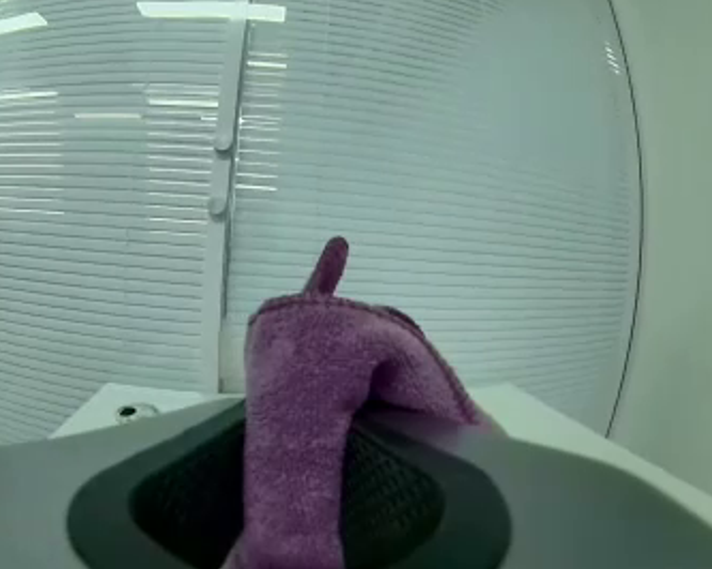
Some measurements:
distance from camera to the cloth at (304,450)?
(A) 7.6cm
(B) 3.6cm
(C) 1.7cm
(A)
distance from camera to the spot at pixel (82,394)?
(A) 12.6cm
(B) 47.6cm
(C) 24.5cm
(B)
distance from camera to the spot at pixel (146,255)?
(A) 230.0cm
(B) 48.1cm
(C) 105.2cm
(B)
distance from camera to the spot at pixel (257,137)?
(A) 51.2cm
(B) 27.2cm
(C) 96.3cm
(A)
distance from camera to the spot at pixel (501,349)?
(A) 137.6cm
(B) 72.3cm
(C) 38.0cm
(B)
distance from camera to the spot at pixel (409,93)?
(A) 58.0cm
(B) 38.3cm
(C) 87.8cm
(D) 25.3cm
(A)
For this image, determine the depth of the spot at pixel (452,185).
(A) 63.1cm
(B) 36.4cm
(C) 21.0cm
(A)
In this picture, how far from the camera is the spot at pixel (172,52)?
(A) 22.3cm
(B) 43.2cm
(B)
